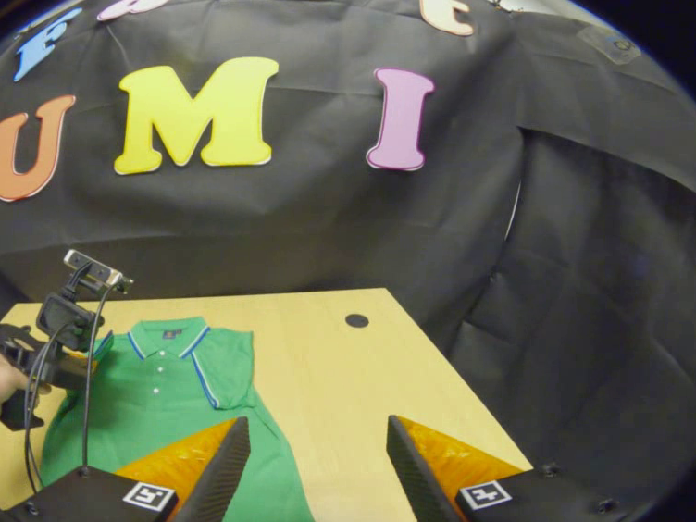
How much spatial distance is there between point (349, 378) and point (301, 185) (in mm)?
448

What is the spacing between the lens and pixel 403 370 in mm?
486

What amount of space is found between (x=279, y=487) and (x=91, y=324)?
0.305m

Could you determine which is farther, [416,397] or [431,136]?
[431,136]

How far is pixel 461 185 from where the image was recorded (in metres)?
0.737

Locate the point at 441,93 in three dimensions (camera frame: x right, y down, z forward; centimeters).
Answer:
(25.2, -49.4, 62.8)

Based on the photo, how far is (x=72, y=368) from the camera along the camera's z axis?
21.1 centimetres

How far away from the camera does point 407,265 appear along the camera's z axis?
79.1 centimetres

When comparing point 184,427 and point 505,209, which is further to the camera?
point 505,209

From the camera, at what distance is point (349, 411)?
0.379m

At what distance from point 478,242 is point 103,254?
96.5cm

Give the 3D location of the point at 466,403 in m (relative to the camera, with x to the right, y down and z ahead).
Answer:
(0.203, 0.253, 0.406)

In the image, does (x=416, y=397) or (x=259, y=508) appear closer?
(x=259, y=508)

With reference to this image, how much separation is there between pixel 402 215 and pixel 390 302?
0.815ft

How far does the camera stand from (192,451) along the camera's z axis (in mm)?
85

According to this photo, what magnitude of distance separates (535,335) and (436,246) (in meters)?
0.426

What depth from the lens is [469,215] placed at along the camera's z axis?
0.767 m

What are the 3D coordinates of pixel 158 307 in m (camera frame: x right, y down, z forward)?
(-0.432, 0.112, 0.576)

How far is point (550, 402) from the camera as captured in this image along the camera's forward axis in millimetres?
640

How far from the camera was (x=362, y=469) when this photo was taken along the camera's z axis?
27.8 cm

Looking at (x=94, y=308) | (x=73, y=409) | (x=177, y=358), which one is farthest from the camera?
(x=94, y=308)

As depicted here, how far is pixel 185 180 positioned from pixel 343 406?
0.571 metres

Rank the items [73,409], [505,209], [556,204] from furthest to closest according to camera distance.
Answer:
1. [505,209]
2. [556,204]
3. [73,409]
